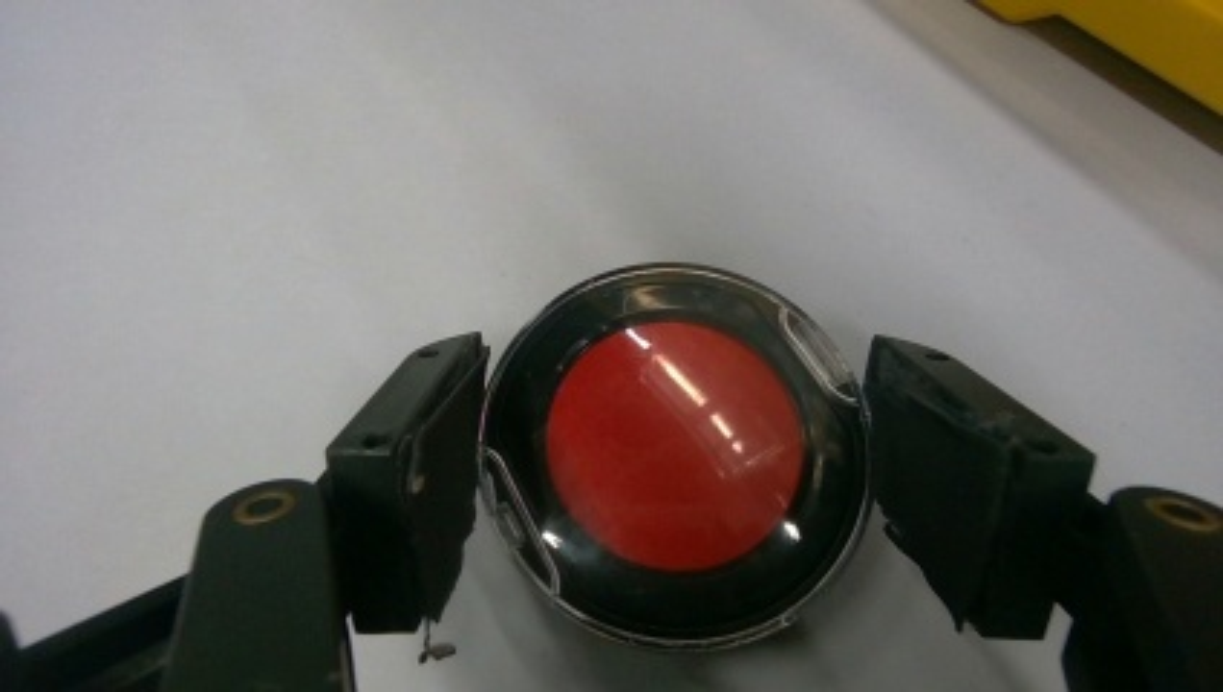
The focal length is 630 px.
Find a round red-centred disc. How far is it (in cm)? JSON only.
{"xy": [673, 416], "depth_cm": 8.3}
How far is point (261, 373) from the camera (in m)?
0.123
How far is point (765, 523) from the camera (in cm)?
7.8
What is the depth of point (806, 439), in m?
0.082
